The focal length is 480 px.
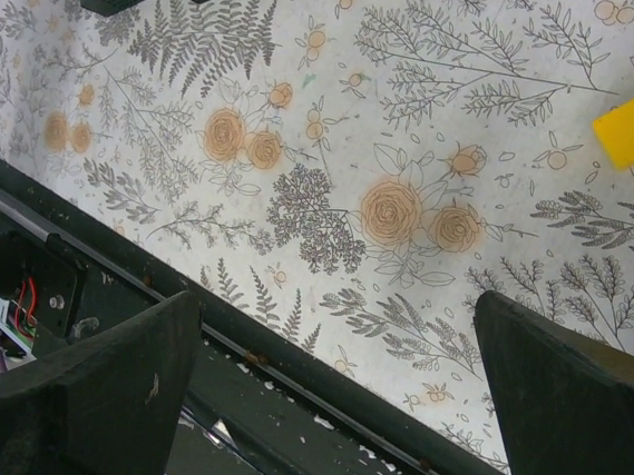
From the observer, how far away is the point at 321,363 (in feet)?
1.061

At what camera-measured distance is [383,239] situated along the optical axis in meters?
0.295

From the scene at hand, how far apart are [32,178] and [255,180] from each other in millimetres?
295

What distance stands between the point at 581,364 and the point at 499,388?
0.044 metres

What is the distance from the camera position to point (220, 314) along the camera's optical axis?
0.372m

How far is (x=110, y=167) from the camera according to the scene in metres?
0.431

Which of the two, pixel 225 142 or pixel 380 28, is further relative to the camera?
pixel 225 142

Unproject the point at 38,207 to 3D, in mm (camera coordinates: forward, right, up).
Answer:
(509, -287, 31)

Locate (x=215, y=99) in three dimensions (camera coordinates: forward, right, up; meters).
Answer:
(0.367, -0.076, 0.104)

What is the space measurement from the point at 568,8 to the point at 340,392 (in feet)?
0.851

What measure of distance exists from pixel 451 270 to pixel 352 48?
15.4 centimetres

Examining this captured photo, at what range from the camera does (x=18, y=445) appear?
6.8 cm

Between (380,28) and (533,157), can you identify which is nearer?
(533,157)

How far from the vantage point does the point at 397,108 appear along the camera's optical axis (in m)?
0.291

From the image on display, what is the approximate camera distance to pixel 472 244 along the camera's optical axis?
0.875 ft

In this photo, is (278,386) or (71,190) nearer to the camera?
(278,386)

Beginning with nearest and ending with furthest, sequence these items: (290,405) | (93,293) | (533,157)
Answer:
1. (533,157)
2. (290,405)
3. (93,293)

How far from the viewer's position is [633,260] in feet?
0.742

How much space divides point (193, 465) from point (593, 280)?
31.3cm

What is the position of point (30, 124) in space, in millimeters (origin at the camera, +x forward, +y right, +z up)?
(497, -288, 115)

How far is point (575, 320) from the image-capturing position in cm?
23.9

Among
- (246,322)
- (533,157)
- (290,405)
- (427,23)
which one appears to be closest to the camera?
(533,157)
